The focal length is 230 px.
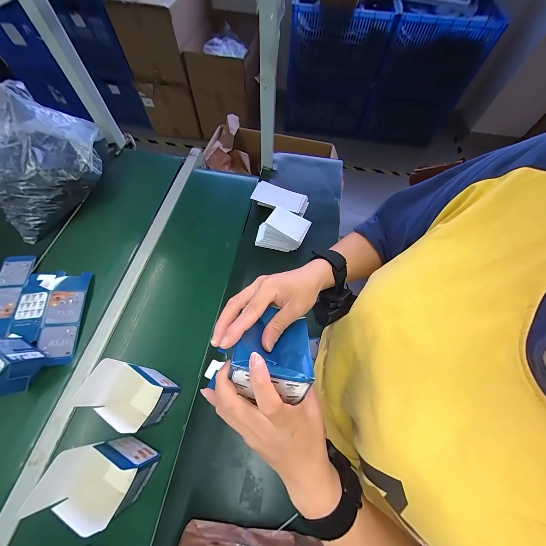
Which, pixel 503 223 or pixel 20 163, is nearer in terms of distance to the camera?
pixel 503 223

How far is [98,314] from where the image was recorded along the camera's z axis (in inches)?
23.78

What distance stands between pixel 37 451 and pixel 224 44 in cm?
196.5

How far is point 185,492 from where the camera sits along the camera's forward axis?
456 mm

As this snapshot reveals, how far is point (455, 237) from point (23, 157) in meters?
0.953

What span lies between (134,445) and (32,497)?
0.499 ft

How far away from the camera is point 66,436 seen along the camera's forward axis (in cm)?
48.7

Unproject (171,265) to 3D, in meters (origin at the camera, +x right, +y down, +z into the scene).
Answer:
(-0.285, -0.021, 0.650)

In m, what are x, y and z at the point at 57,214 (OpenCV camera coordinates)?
(-0.616, -0.168, 0.666)

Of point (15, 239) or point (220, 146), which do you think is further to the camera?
point (220, 146)

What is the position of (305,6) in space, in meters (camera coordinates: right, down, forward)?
(0.172, -1.397, 1.221)

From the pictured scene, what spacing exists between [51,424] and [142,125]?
1.957 metres

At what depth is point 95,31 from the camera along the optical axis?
1.279 metres

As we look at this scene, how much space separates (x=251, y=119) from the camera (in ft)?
5.134

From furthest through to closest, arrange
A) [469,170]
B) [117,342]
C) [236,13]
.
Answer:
[236,13] → [117,342] → [469,170]

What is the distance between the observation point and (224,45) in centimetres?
138.9

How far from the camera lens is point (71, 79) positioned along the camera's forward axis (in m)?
0.657

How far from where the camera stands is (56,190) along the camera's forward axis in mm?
643

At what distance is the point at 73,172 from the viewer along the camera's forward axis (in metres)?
0.649

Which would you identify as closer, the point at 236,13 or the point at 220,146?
the point at 220,146

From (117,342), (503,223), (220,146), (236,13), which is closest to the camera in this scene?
(503,223)

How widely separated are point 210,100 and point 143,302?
4.935ft

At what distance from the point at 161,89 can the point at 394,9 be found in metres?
1.404
